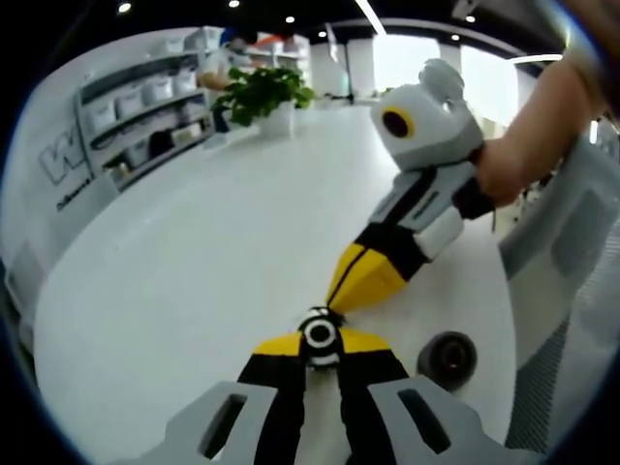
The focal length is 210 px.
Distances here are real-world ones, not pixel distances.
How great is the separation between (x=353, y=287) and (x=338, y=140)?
1.665 ft

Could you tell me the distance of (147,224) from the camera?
31.1cm

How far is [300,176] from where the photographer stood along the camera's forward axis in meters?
0.354

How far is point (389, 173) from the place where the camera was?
33.0 cm

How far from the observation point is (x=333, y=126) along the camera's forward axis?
714mm

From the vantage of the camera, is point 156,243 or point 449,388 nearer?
point 449,388

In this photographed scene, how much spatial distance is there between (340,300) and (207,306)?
0.125m

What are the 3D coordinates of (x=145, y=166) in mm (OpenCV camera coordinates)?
(-1572, -665, 1325)

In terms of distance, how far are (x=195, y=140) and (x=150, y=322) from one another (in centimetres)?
233.1

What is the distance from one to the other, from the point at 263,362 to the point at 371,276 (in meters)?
0.073

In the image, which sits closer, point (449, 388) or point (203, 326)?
point (449, 388)

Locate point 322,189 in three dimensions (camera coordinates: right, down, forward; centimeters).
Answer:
(0.9, -7.4, 30.6)

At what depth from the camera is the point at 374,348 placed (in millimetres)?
85

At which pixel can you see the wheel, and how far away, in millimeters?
(320, 336), 117 millimeters

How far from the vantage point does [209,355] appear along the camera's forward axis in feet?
0.420

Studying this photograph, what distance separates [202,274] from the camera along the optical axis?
0.644 feet

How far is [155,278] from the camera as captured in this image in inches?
7.75

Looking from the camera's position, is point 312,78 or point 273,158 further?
point 312,78
